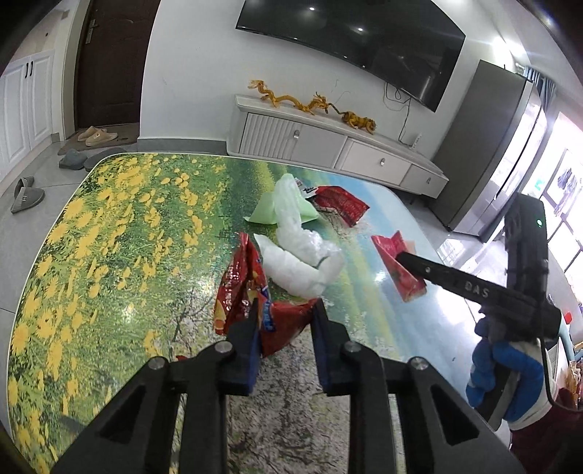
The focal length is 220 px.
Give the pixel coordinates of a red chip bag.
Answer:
[251,291]

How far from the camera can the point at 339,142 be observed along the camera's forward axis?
1.175 metres

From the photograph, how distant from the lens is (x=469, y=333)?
0.745ft

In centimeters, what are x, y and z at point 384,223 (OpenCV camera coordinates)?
(16.0, -3.7, 34.5)

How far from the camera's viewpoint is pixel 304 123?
40.87 inches

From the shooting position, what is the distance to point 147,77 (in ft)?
2.693

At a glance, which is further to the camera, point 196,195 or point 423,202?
point 423,202

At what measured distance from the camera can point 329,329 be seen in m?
0.089

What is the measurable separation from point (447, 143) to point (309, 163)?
1519 millimetres

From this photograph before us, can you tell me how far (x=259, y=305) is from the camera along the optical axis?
111mm

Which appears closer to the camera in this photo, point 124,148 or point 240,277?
point 240,277

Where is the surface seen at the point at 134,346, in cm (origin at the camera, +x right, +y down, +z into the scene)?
(-11.4, 7.5, 12.5)

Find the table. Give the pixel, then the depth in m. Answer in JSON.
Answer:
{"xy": [109, 233], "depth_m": 0.181}

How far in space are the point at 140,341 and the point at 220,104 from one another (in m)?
1.363

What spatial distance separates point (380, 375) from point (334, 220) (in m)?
0.258

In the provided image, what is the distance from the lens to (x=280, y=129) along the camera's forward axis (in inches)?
40.79

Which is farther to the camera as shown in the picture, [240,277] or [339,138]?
[339,138]

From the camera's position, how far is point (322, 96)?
1174 mm

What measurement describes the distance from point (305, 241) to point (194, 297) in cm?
11.4
